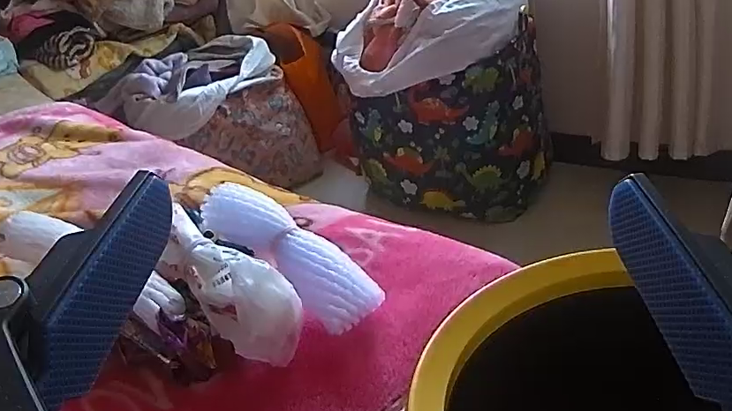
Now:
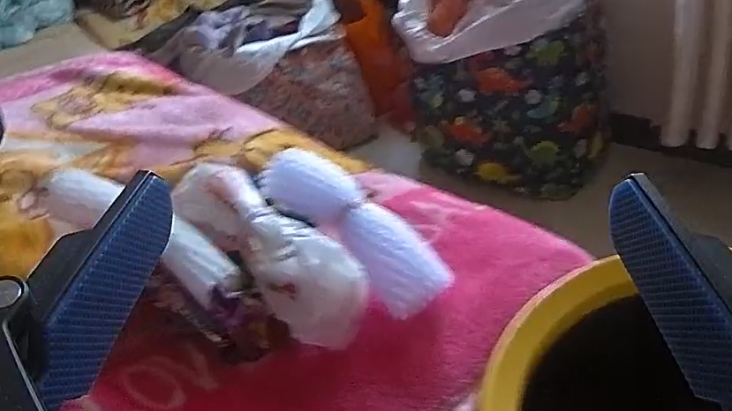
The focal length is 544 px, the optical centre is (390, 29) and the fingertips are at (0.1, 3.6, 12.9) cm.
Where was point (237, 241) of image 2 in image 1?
[179, 269]
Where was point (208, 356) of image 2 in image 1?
[163, 379]
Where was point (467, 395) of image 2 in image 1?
[404, 401]
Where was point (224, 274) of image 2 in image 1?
[169, 299]
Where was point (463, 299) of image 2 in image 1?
[396, 315]
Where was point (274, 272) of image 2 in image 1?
[214, 295]
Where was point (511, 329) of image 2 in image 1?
[437, 335]
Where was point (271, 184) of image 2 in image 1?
[209, 217]
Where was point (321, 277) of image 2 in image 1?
[257, 297]
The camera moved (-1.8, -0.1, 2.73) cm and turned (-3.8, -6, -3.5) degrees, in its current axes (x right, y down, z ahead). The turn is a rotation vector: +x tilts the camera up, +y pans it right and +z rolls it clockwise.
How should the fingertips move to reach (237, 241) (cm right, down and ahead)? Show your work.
In image 1: (179, 269)
Lens distortion: too large to triangulate
Estimated depth ≈ 29.5 cm
Right of the camera ≈ -9.1 cm
Down from the camera ≈ 12.6 cm
From the fingertips = (right, down, depth) - fingertips = (-9.1, 12.6, 29.5) - (0.1, 3.6, 12.9) = (-9.2, 9.0, 16.6) cm
Between the fingers? no
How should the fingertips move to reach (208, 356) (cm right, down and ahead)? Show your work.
In image 1: (163, 379)
Lens distortion: too large to triangulate
Estimated depth ≈ 26.8 cm
Right of the camera ≈ -10.9 cm
Down from the camera ≈ 19.6 cm
From the fingertips = (right, down, depth) - fingertips = (-10.9, 19.6, 26.8) - (0.1, 3.6, 12.9) = (-11.0, 16.0, 13.9) cm
Between the fingers? no
